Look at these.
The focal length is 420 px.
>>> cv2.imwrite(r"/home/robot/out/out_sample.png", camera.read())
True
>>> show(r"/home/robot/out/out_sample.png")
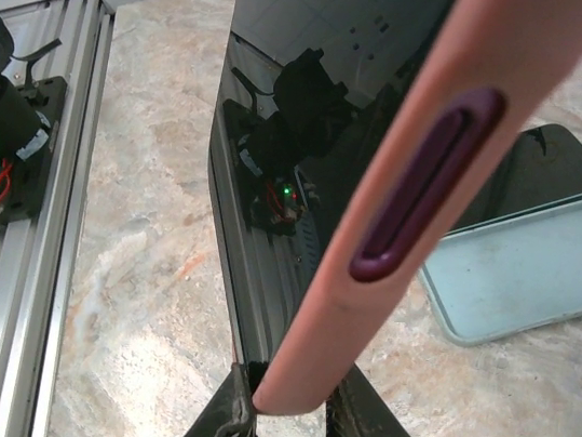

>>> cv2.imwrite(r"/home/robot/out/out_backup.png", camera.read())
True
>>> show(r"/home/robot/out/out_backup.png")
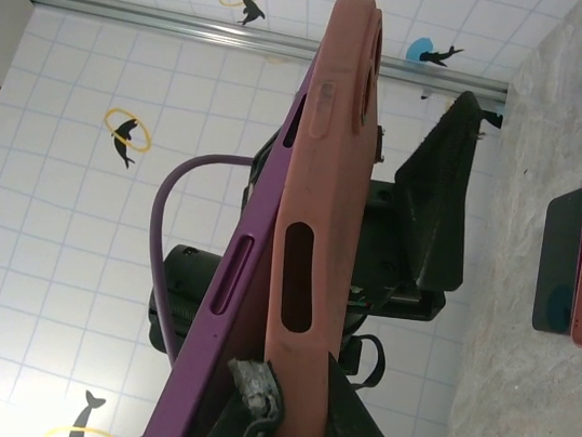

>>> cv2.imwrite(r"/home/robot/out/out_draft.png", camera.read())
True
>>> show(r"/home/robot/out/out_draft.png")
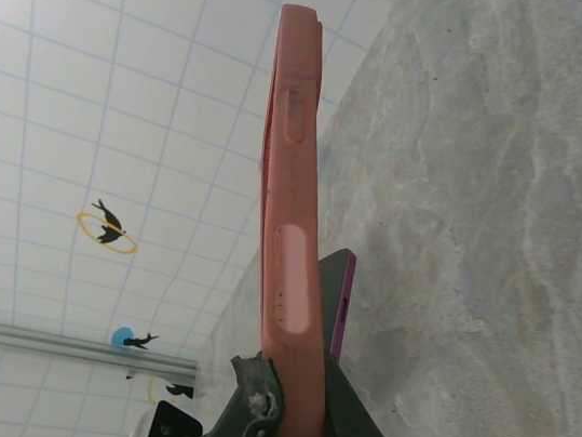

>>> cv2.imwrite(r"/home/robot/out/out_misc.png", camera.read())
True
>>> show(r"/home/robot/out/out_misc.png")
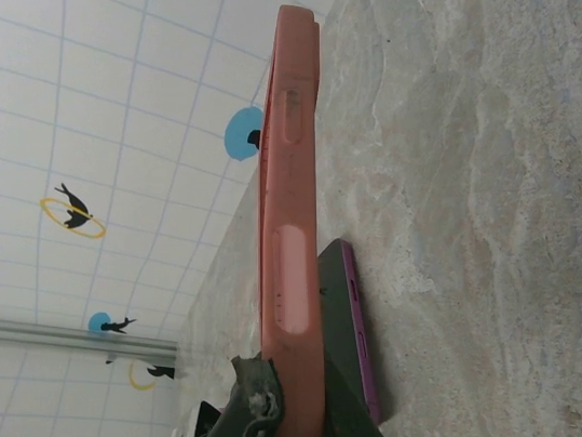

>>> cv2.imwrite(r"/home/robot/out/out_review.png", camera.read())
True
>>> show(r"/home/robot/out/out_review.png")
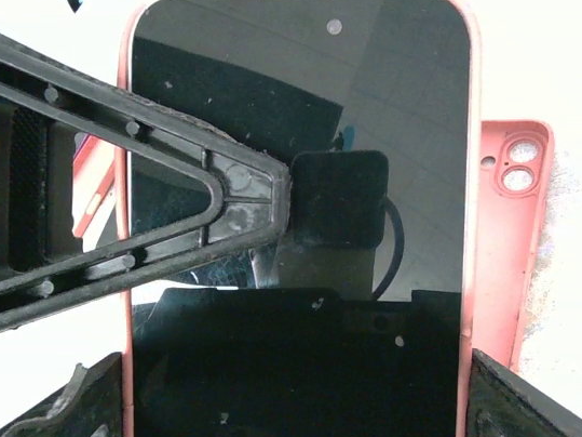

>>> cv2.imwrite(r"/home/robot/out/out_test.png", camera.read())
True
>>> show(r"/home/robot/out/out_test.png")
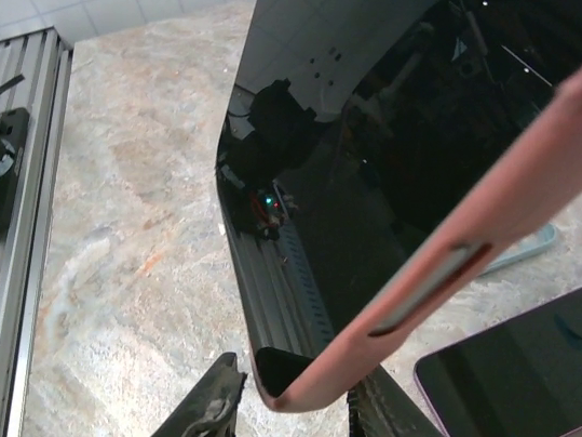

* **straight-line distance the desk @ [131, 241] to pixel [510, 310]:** 12.2 inches
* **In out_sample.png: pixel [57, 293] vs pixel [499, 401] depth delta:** 3.2 inches
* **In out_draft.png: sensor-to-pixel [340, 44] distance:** 20.1 inches
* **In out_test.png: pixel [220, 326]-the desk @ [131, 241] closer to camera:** pixel [220, 326]
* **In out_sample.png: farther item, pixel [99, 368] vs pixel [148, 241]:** pixel [148, 241]
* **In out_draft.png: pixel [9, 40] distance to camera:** 19.2 inches
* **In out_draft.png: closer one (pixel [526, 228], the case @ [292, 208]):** the case @ [292, 208]
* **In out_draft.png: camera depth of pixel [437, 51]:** 13.8 inches
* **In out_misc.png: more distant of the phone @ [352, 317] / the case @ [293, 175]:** the phone
